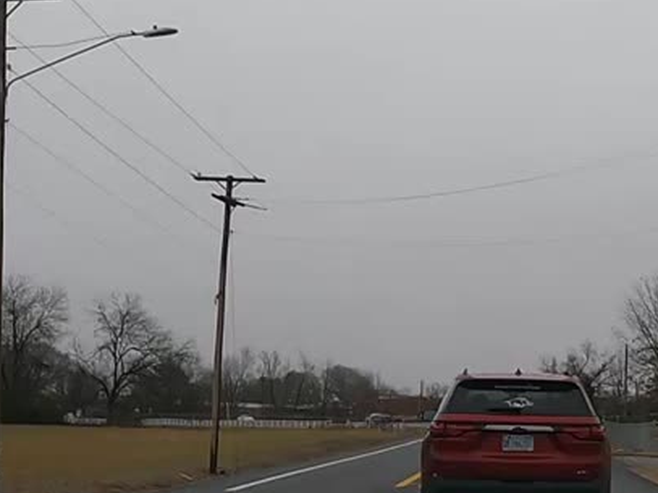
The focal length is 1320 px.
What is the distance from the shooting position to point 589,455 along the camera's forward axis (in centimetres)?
1373

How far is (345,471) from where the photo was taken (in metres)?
35.4

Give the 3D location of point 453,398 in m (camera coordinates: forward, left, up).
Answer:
(14.06, -1.35, -1.62)

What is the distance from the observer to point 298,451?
58247 millimetres

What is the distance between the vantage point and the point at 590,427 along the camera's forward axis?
13.8m

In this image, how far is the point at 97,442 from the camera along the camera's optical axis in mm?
73746

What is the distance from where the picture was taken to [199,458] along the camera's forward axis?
160 feet

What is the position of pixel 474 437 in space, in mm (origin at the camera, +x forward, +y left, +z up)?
(13763, -1542, -1996)

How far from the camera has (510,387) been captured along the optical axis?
14143 millimetres

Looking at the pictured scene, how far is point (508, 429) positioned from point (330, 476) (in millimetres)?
19091

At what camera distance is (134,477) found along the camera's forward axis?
33.2 m

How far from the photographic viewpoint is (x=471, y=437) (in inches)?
542

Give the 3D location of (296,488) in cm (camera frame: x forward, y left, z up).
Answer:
(2658, 57, -479)
